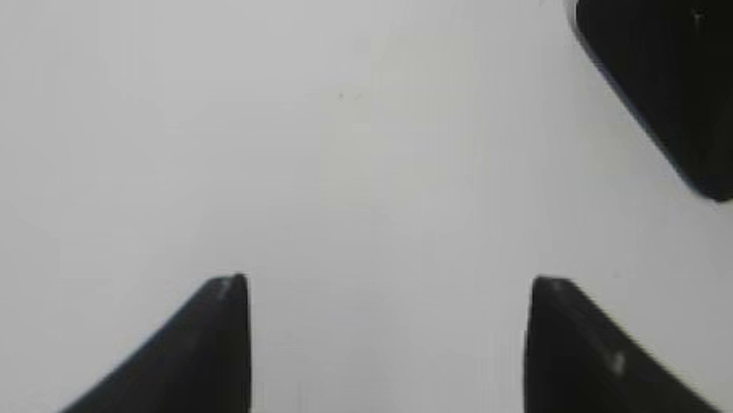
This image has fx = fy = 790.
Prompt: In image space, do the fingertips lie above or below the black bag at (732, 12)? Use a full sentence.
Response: The fingertips appear below the black bag at (732, 12) in the image.

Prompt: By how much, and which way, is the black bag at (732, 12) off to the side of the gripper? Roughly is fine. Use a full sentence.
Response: The horizontal offset in the image from the tool tip to the black bag at (732, 12) is 0.15 m right.

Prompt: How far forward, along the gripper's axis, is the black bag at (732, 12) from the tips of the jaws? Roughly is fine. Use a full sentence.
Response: To be level with the black bag at (732, 12), the gripper must still advance 0.24 m.

